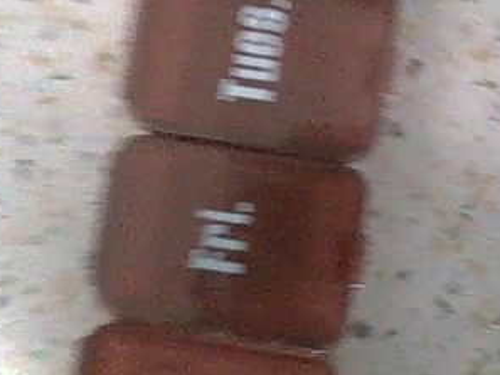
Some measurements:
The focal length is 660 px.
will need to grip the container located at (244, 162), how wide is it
0.027 meters

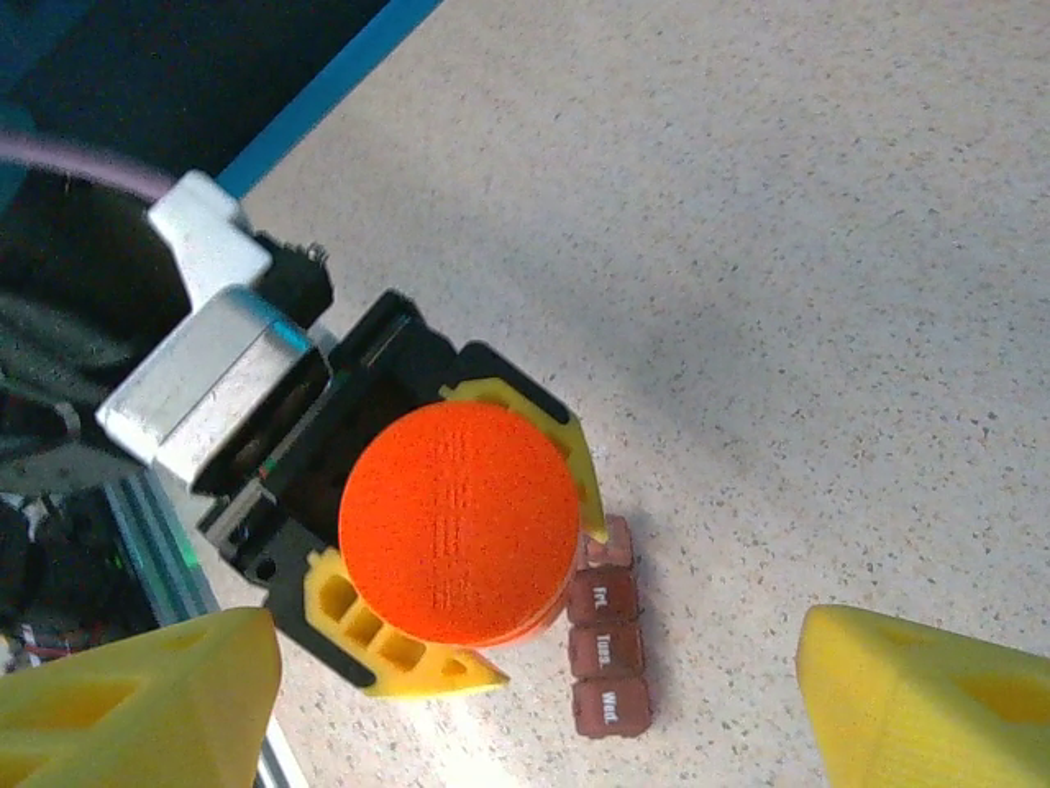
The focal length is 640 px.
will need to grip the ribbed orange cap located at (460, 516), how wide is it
0.048 meters

